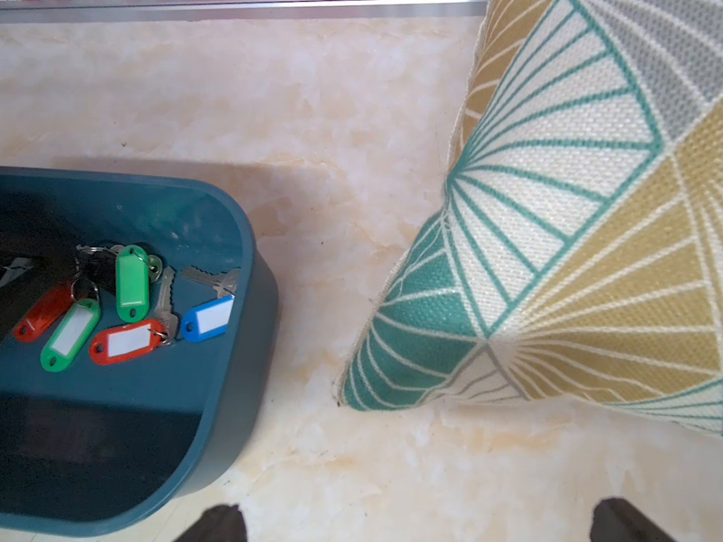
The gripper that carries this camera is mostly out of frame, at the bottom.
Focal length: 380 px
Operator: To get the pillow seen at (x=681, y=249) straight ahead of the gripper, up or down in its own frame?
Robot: Up.
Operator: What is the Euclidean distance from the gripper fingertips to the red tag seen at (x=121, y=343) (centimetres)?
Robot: ~24.5 centimetres.
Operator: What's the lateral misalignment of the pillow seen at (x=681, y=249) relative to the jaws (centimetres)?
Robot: Right: 7.9 centimetres.
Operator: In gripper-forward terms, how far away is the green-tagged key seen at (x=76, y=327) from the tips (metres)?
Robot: ~0.157 metres.
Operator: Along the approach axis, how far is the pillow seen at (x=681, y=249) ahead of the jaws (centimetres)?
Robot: ~4.8 centimetres.
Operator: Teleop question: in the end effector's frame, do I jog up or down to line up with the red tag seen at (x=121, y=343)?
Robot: Down.
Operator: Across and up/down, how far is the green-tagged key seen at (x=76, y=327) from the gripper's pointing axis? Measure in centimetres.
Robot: Left: 22.7 centimetres; down: 2.9 centimetres.
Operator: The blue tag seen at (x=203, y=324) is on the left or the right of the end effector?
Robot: Left.
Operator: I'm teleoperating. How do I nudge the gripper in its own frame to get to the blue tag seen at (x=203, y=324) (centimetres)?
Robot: Left: 14.0 centimetres; down: 2.6 centimetres; forward: 15.5 centimetres.
